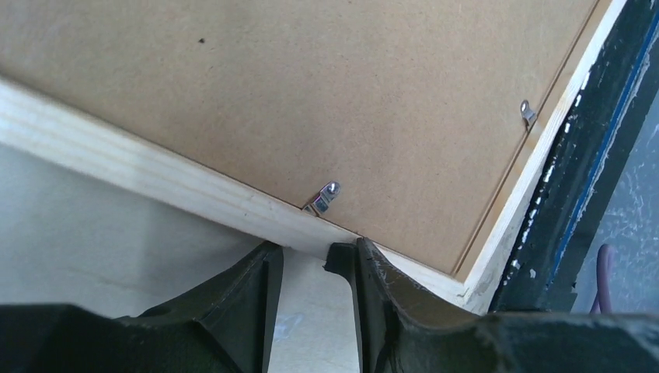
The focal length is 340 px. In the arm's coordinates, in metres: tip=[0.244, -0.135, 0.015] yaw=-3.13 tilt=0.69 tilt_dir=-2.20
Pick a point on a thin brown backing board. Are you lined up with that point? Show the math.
Thin brown backing board: pixel (303, 92)
Going straight down, the gripper lands at: (312, 241)
Error right in the picture: about -0.001 m
Error up in the picture: about 0.065 m
Picture right, in the arm's axes = (cos(yaw), sin(yaw)) = (cos(-3.13), sin(-3.13)) = (-1.000, -0.012)
Picture up, in the arm's axes = (-sin(yaw), cos(yaw)) = (0.012, -1.000)
Move = error right * picture right + error up * picture up = -0.001 * (-1.000, -0.012) + 0.065 * (0.012, -1.000) = (0.002, -0.065) m
New position = tip + move = (0.244, -0.135) + (0.002, -0.065) = (0.246, -0.200) m
Length of the move = sqrt(0.002^2 + (-0.065)^2) = 0.065 m
Lined up (within 0.02 m)? 0.065 >= 0.02, so no
